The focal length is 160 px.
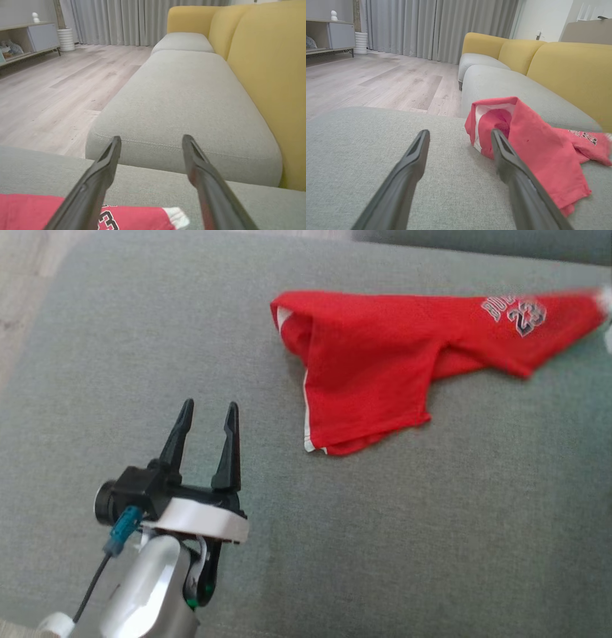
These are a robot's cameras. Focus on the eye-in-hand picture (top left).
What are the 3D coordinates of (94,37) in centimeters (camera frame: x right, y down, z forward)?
(-123.6, -164.4, 340.9)

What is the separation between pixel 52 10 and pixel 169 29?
1997 mm

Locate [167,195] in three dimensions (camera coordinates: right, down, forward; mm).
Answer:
(25, 131, 247)

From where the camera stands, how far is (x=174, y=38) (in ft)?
6.141

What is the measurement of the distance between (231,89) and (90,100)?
1063mm

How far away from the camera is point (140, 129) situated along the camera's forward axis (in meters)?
0.433

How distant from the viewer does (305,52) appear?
424 mm

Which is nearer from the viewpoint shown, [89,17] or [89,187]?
[89,187]

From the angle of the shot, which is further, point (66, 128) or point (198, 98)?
point (66, 128)

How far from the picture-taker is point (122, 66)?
6.952 feet

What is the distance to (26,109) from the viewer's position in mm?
1186

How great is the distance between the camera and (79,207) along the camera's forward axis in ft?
0.187

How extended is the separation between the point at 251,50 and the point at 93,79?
148.0 cm

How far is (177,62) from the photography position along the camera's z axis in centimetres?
93.5

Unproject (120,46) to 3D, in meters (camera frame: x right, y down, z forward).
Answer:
(-0.679, -1.404, 3.308)

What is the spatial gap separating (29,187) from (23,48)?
2677mm

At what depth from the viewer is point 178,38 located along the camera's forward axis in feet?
5.948

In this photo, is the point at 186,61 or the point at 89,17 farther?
the point at 89,17

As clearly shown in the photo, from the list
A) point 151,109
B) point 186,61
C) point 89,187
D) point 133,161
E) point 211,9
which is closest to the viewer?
point 89,187

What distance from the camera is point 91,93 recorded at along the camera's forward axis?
141.8cm

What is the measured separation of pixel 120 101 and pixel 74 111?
787 mm

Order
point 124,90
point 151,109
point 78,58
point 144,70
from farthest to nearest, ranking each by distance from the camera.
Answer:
point 78,58
point 144,70
point 124,90
point 151,109

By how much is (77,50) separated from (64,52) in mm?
260
